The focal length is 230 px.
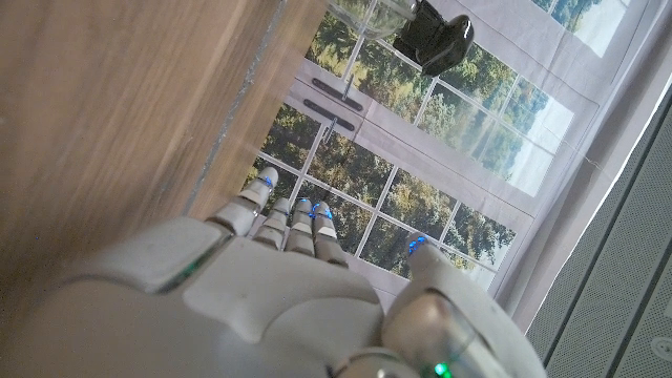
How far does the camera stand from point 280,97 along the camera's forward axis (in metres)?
0.46

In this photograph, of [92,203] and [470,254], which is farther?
[470,254]

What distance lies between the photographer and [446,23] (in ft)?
0.66

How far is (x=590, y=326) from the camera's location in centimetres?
100.8

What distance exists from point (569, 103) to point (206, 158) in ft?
2.80

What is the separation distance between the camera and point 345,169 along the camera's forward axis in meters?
0.55

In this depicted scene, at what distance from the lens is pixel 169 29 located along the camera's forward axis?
0.12 m

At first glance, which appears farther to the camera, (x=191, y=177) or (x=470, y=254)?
(x=470, y=254)

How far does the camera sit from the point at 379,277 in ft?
1.96

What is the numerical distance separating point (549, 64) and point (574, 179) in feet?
0.96

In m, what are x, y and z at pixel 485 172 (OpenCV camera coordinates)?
(0.378, -0.059, 0.610)

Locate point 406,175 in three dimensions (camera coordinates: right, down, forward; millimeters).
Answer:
(164, -49, 577)

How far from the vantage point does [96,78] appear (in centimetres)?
9.8

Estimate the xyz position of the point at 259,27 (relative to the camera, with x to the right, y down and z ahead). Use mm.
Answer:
(-77, -150, 225)

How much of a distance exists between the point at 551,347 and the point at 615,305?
0.30 m

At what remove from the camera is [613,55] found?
2.037ft

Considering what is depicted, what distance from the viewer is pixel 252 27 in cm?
21.1

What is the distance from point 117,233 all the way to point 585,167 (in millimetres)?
951

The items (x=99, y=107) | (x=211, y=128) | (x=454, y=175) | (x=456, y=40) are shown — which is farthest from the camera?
(x=454, y=175)

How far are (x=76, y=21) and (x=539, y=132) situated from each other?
82.1cm

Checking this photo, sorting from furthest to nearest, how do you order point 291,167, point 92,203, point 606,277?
point 606,277 → point 291,167 → point 92,203

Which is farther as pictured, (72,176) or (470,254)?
(470,254)

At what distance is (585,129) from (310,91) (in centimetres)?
73.7
